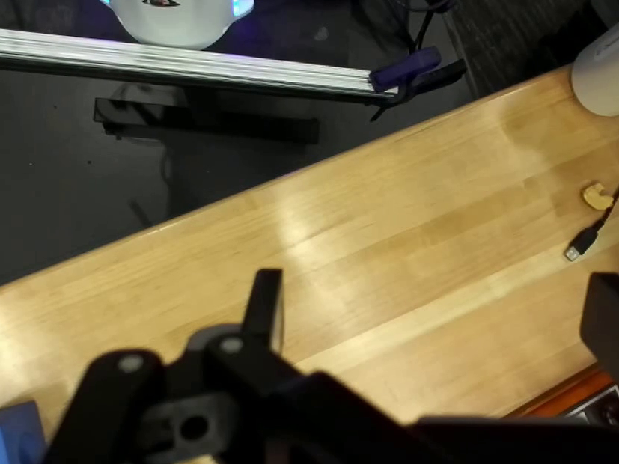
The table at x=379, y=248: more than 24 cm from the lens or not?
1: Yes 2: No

1

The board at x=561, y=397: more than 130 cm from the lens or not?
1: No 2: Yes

1

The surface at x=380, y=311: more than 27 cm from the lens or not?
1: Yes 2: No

1

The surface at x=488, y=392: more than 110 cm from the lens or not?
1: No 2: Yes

1

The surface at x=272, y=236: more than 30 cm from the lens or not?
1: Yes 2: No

1

